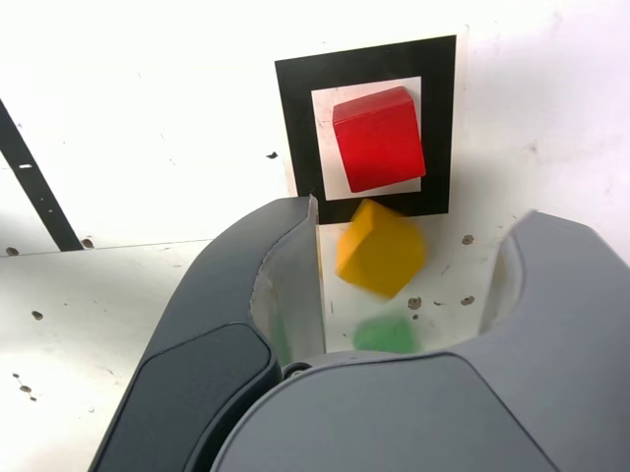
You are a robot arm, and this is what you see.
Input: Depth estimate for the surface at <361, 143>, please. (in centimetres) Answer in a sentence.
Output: The surface at <361, 143> is at a depth of 18.9 cm.
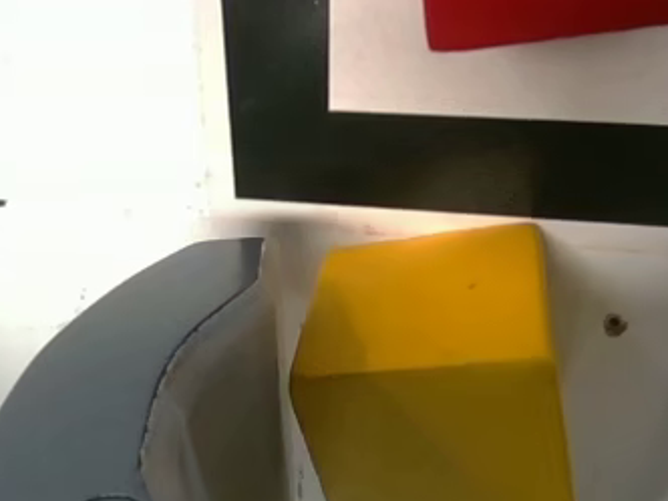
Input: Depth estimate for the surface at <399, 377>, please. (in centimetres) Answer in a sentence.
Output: The surface at <399, 377> is at a depth of 11.4 cm.
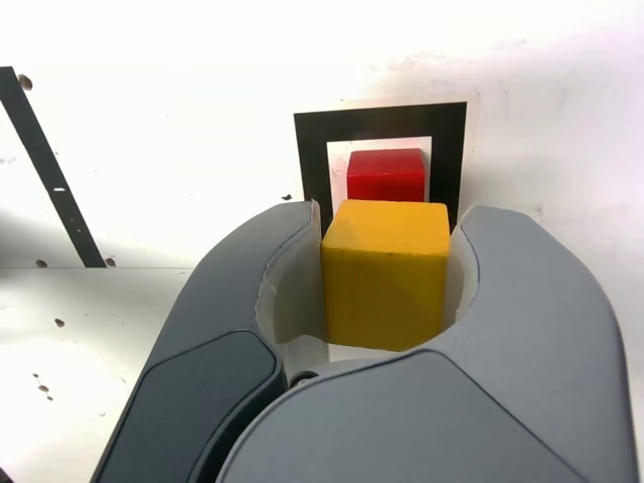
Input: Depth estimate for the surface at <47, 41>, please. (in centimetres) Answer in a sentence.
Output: The surface at <47, 41> is at a depth of 22.9 cm.
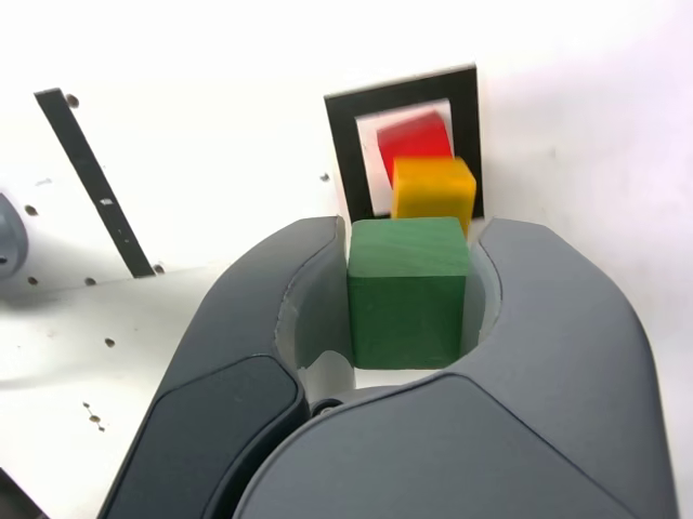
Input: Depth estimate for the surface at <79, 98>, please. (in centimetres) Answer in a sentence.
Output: The surface at <79, 98> is at a depth of 28.2 cm.
